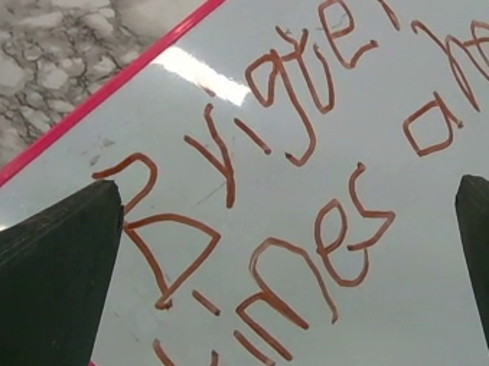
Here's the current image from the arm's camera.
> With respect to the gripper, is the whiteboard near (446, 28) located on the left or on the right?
right
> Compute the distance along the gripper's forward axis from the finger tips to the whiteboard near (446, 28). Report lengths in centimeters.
roughly 18.2 centimeters
